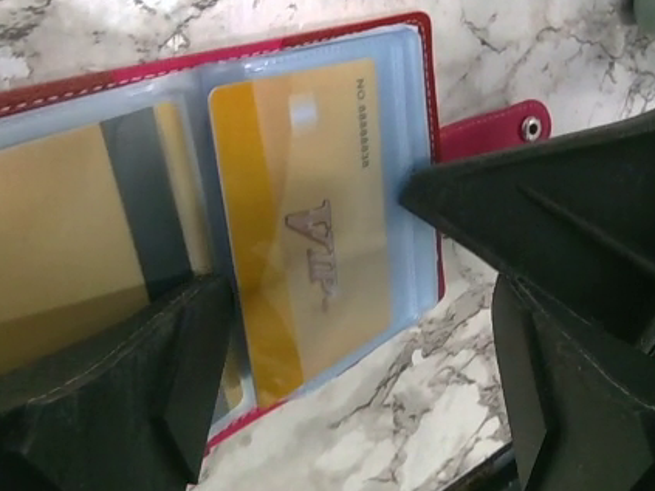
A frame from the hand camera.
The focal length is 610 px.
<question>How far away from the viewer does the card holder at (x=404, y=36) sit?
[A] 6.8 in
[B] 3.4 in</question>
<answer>[A] 6.8 in</answer>
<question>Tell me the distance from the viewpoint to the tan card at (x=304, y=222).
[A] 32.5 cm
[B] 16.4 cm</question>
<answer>[B] 16.4 cm</answer>
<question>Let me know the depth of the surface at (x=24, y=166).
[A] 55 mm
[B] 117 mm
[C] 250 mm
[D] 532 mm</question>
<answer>[B] 117 mm</answer>
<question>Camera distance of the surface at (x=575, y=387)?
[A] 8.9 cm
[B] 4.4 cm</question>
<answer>[A] 8.9 cm</answer>
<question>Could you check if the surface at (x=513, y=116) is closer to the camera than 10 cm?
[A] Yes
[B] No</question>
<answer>[B] No</answer>
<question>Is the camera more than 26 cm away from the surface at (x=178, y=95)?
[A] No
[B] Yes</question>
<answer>[A] No</answer>
